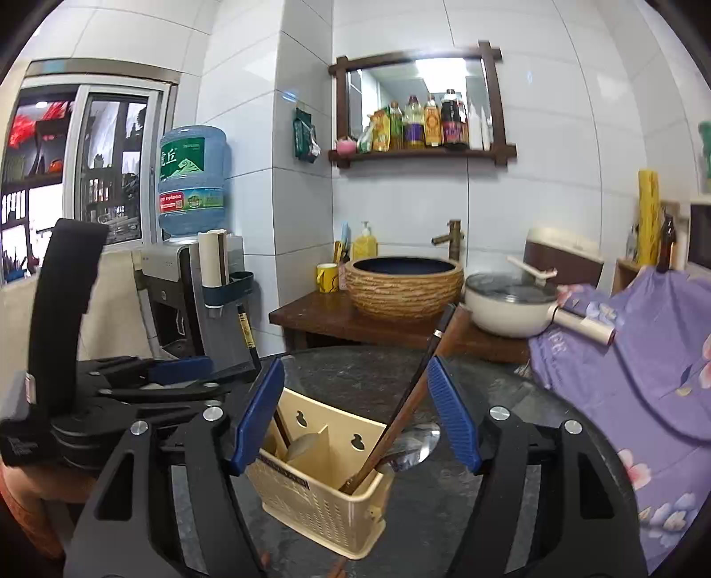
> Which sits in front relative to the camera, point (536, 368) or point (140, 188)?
point (536, 368)
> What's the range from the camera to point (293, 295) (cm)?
100.9
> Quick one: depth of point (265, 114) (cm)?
78.3
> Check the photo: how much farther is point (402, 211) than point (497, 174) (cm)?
19.3
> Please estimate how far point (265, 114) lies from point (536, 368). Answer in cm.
113.0
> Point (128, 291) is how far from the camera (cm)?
79.0
